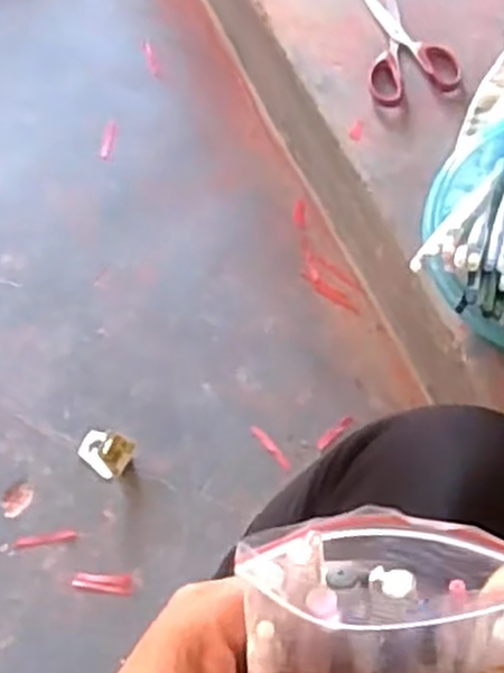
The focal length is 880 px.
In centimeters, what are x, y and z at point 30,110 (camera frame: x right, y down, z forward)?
(-25.7, -26.1, 113.0)

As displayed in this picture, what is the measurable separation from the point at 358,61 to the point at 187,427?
0.399m

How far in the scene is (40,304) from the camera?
1.026 m

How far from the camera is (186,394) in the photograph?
3.115 feet

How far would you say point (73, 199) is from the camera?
1068mm

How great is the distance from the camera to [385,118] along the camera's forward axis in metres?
0.849

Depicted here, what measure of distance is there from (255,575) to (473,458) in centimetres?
21.2

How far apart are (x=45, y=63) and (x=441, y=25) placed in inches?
20.46

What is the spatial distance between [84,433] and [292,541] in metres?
0.702

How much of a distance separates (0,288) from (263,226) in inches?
11.81

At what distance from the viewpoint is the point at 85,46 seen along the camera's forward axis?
1.177 m

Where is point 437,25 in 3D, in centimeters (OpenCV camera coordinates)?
(18.2, -29.8, 88.4)

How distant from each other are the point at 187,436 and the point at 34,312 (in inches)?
9.25

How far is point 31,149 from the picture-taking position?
1102mm

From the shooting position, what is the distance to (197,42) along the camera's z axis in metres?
1.154

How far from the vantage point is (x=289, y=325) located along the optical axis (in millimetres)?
966

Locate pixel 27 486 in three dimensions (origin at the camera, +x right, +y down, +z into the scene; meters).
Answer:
(-0.226, 0.155, 0.912)

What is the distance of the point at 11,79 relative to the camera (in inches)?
45.53
